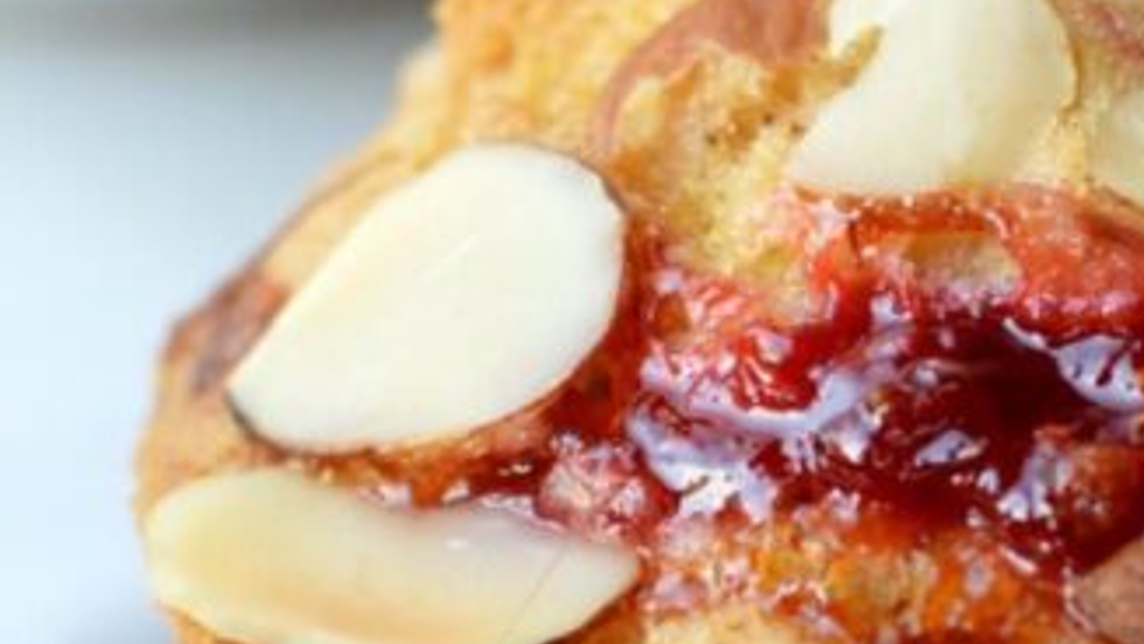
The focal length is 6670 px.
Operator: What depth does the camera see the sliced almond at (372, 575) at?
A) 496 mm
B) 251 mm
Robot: B
